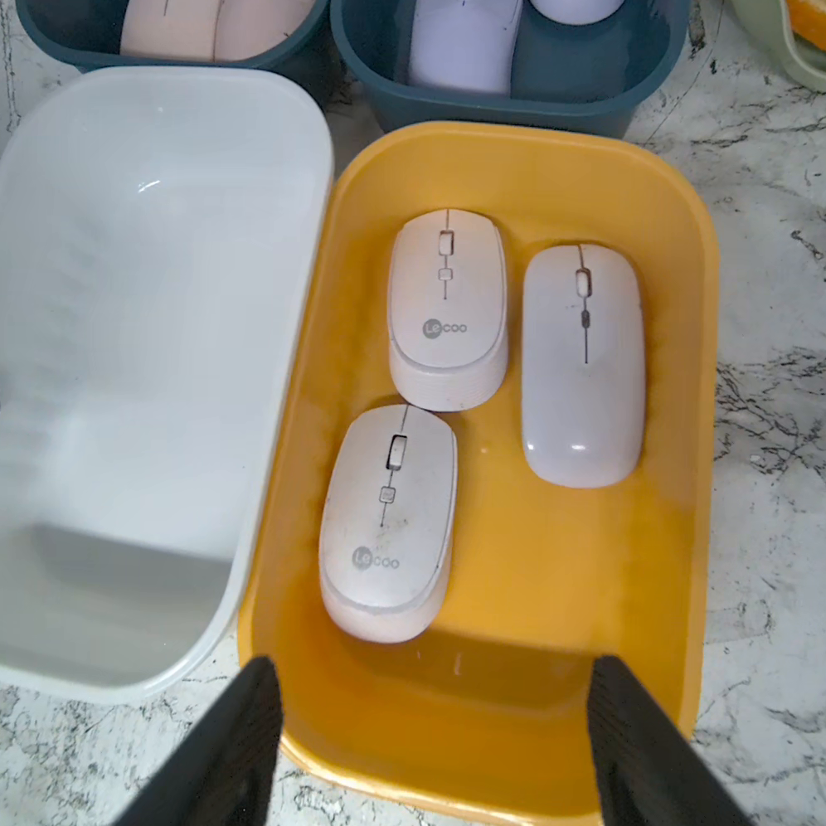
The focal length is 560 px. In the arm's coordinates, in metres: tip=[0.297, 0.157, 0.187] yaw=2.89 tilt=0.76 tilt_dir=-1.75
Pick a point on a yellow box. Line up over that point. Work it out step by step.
Yellow box: at (689, 501)
Going straight down, the gripper lands at: (466, 617)
Offset right in the picture ≈ 0.082 m
Offset up in the picture ≈ 0.043 m
Picture right, in the arm's axes = (cos(yaw), sin(yaw)) = (cos(2.89), sin(2.89)) = (-0.969, 0.249)
Picture up, in the arm's axes = (-sin(yaw), cos(yaw)) = (-0.249, -0.969)
Move = offset right × picture right + offset up × picture up = 0.082 × (-0.969, 0.249) + 0.043 × (-0.249, -0.969) = (-0.090, -0.021) m
Target = tip + move = (0.297, 0.157) + (-0.090, -0.021) = (0.207, 0.136) m
Distance to move = √((-0.090)² + (-0.021)²) = 0.092 m
Lined up before the move (within 0.02 m)? 0.092 ≥ 0.02, so no
